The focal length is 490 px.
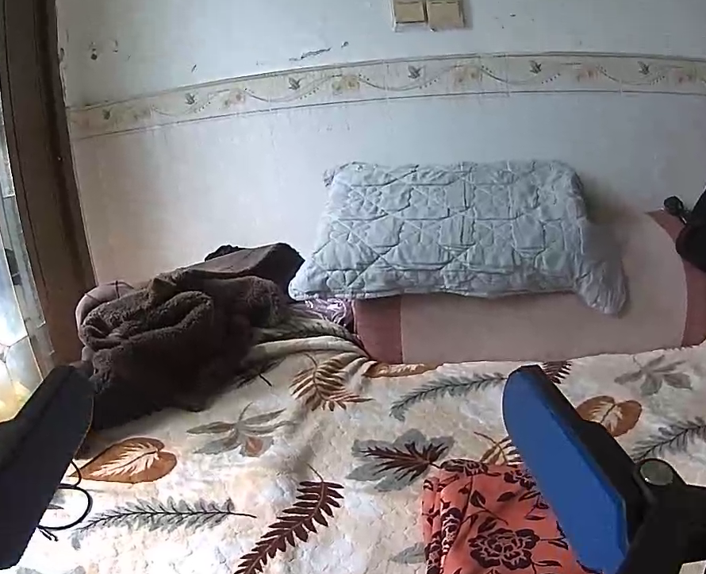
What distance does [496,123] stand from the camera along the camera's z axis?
1.079 meters

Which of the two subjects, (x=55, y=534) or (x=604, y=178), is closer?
(x=55, y=534)

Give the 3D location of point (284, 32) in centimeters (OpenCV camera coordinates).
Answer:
(-16.0, -62.6, 108.0)

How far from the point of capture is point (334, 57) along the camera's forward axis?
108.5 centimetres

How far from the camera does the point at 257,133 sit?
118.6cm

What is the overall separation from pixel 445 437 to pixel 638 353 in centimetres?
48.0

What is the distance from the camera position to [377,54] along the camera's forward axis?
1067 millimetres

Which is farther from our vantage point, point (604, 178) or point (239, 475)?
point (604, 178)

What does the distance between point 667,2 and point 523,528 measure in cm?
120.1

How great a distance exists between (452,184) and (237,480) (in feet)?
2.358

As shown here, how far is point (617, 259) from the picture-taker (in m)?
0.878

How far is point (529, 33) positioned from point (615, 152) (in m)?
0.357

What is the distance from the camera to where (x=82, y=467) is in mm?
627

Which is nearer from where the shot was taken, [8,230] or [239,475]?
[239,475]

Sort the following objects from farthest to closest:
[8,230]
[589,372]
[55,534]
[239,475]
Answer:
[8,230] → [589,372] → [239,475] → [55,534]

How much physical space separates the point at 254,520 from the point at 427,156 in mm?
890

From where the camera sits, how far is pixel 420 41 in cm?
103.9

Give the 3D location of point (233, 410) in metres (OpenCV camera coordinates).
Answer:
(-0.198, 0.212, 0.794)

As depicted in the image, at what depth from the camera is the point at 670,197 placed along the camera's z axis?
3.428 feet

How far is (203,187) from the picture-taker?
126.7cm

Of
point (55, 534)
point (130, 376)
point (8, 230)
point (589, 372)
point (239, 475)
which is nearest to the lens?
point (55, 534)

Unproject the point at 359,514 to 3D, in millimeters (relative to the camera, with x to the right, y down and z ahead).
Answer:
(15, 294, 579)

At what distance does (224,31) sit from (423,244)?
765 millimetres
